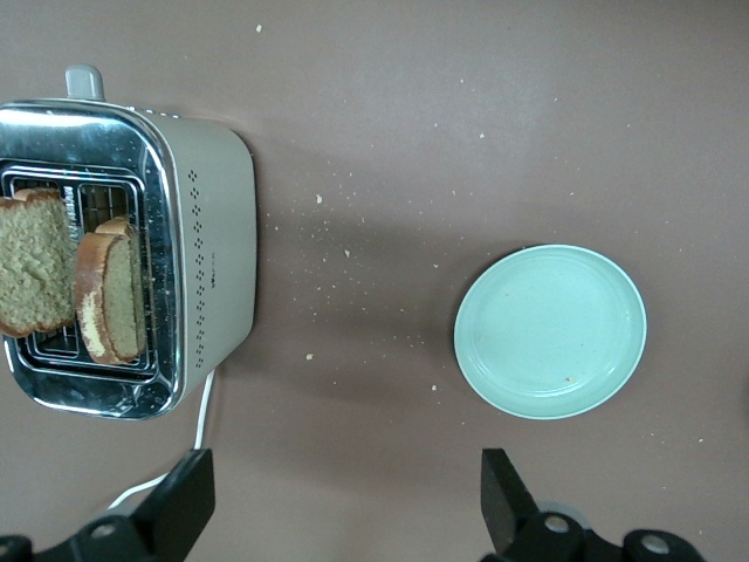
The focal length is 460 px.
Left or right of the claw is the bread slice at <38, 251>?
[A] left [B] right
A
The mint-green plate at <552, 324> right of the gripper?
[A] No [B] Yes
B
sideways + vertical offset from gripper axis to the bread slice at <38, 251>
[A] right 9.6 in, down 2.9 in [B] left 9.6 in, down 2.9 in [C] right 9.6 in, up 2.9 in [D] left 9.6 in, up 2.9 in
D
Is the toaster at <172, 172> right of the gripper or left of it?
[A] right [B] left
B
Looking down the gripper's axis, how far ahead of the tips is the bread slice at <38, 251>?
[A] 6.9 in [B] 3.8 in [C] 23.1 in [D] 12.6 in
A
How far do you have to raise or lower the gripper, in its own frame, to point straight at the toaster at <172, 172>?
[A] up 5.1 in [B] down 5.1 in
A
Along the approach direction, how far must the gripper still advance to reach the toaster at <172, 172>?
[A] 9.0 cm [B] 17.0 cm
B
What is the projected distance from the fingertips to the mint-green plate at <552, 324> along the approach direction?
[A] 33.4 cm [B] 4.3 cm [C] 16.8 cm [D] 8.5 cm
A
